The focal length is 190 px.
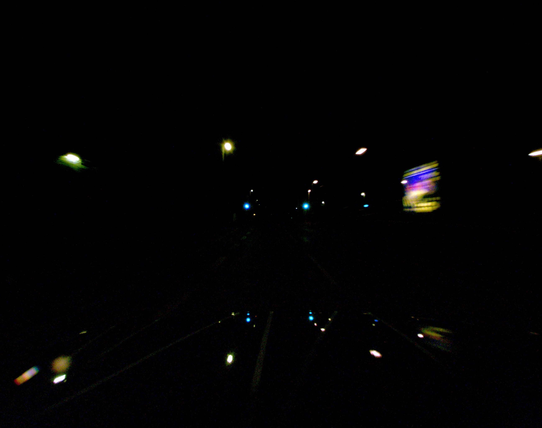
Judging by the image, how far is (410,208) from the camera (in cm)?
667

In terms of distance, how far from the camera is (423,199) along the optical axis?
6106 millimetres

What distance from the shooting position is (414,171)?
6.48 metres

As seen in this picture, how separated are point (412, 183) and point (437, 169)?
3.23 feet

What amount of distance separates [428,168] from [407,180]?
0.91 meters

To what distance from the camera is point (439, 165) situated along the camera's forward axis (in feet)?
18.2

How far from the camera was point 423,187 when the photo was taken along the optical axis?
6.09m

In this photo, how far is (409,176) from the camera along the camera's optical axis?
674 cm

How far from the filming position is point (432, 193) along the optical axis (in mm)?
5696

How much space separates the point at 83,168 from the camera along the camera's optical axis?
1706 cm

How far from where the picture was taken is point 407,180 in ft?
22.4

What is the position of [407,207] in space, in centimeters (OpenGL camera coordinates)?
(488, 32, -684)

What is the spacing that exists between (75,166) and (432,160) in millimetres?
24420

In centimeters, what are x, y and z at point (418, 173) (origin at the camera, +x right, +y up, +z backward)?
(484, 141, -632)

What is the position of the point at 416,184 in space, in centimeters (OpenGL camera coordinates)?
(488, 108, -644)
